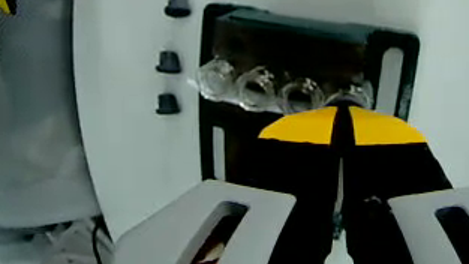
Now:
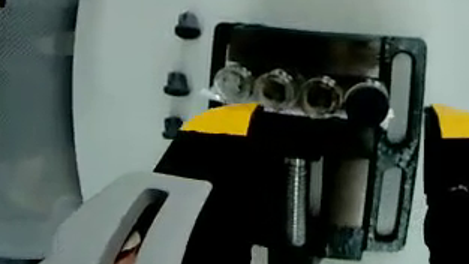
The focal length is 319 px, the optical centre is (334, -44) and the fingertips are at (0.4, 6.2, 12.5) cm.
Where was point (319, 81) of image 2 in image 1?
[300, 86]
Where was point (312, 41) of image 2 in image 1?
[296, 39]
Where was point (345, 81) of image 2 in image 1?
[327, 83]
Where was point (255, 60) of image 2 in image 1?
[237, 55]
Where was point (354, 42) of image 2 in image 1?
[339, 42]
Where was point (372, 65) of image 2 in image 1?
[356, 67]
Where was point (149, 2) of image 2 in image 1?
out of view
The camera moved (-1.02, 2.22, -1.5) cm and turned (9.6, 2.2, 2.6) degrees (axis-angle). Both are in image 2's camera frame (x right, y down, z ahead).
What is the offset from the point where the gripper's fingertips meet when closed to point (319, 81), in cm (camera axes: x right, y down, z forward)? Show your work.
Same point in image 1: (300, 86)
Lens distortion: small
Without the rotation = (300, 86) rotated by (-9.6, -2.2, -2.6) degrees = (292, 156)
Disparity in y = 156 − 81 = 75 px
Pixels from centre = 156 − (-44) = 200 px
Depth = (focal length × move down − pixels from centre × move ahead) / disparity = (319 × 2.22 − 200 × (-1.5)) / 75 = (708.18 − (-300)) / 75 = 1008.18 / 75 = 13.4 cm
Right of the camera ≈ -0.7 cm
Down from the camera ≈ 5.6 cm
From the fingertips = (right, down, depth) − fingertips = (-0.7, 5.6, 13.4) − (0.4, 6.2, 12.5) = (-1.1, -0.6, 0.9) cm
Between the fingers? maybe
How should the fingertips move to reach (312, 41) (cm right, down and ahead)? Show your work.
Same point in image 1: (296, 39)
Lens distortion: small
Without the rotation = (296, 39) rotated by (-9.6, -2.2, -2.6) degrees = (286, 102)
Disparity in y = 102 − 41 = 61 px
Pixels from centre = 102 − (-44) = 146 px
Depth = (focal length × move down − pixels from centre × move ahead) / disparity = (319 × 2.22 − 146 × (-1.5)) / 61 = (708.18 − (-219)) / 61 = 927.18 / 61 = 15.2 cm
Right of the camera ≈ -1.1 cm
Down from the camera ≈ 4.2 cm
From the fingertips = (right, down, depth) − fingertips = (-1.1, 4.2, 15.2) − (0.4, 6.2, 12.5) = (-1.5, -2.0, 2.7) cm
Between the fingers? no
